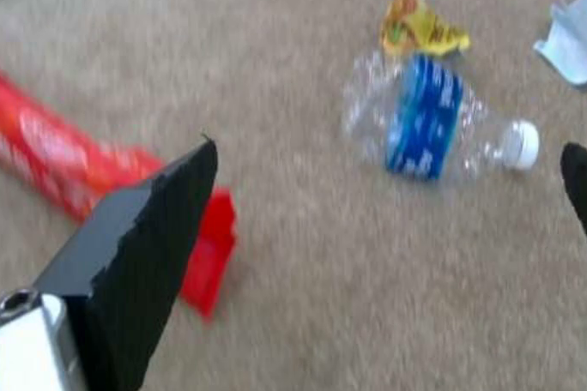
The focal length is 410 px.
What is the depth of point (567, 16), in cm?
51.2
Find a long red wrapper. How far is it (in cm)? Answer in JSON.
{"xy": [53, 147], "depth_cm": 23.6}
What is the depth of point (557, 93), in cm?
46.0
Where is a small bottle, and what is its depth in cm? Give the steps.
Location: (435, 121)
Edge pixels: (348, 85), (526, 170)
Size in the image = sqrt((526 - 348)**2 + (170 - 85)**2) = 197 px
True size ~ 16.2 cm
Distance from the camera = focal length * true size / size in the image = 410 * 16.2 / 197 = 33.7 cm
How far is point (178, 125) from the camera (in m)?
0.314
